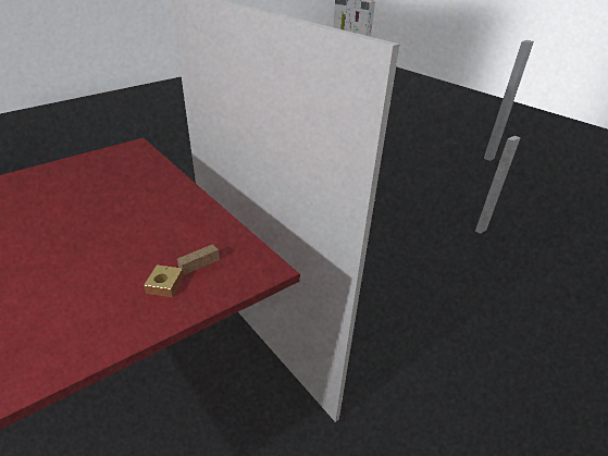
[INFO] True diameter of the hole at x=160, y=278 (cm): 3.4cm
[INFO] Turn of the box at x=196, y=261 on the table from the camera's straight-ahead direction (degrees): 50°
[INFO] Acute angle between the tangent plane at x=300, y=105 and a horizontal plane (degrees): 90°
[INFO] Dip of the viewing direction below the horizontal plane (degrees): 35°
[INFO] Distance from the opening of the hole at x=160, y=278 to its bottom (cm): 2.0cm
